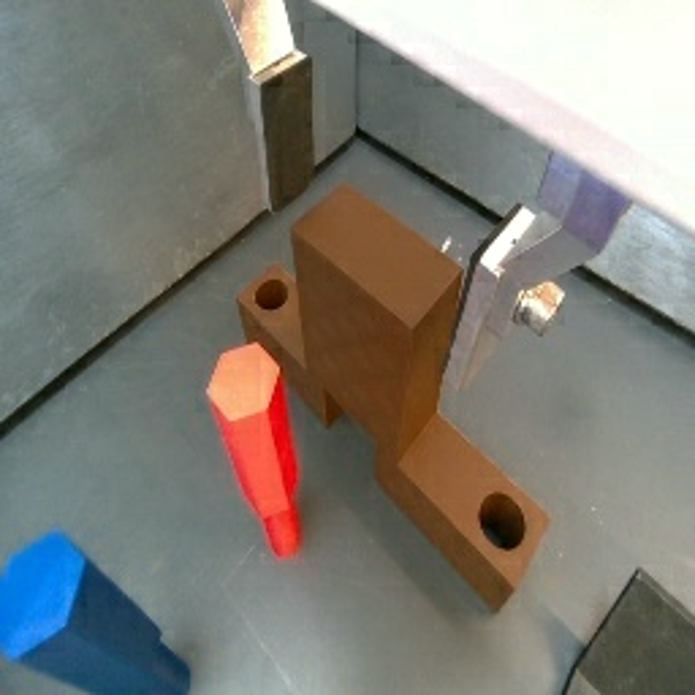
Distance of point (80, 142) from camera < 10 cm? No.
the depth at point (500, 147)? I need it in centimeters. About 31.3 cm.
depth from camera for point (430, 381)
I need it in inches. 7.0 in.
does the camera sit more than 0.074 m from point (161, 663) Yes.
